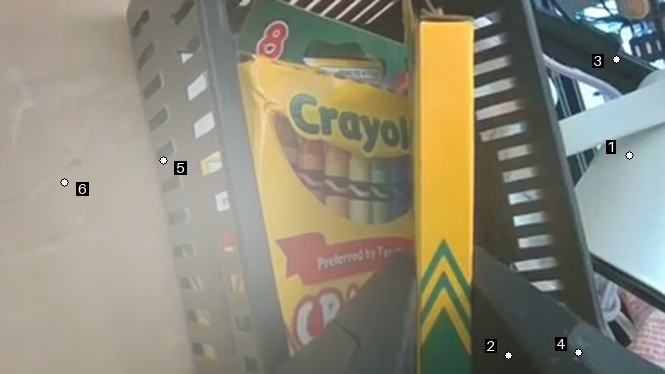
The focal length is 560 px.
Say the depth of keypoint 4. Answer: 0.064 m
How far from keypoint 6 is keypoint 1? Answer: 0.215 m
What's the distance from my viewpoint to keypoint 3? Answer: 0.330 m
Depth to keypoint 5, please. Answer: 0.126 m
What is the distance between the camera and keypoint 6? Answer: 0.115 m
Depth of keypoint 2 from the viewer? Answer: 0.075 m
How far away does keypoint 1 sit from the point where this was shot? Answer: 0.229 m
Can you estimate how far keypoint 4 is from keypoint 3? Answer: 0.321 m
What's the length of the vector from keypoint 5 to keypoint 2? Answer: 0.085 m
